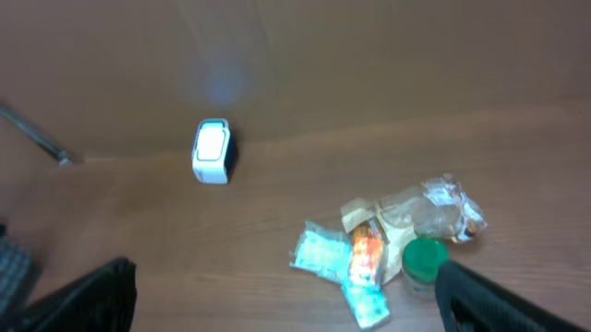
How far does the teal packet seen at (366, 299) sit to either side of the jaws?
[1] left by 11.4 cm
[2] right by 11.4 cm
2
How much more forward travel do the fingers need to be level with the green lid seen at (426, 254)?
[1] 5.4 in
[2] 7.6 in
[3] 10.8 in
3
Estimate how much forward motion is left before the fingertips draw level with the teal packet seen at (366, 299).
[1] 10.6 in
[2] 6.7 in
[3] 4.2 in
1
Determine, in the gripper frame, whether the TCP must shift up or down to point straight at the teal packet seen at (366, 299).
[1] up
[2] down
2
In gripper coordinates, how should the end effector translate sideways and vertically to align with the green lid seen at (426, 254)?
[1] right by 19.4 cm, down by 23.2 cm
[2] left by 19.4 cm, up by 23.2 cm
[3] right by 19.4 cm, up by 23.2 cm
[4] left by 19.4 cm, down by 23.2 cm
1
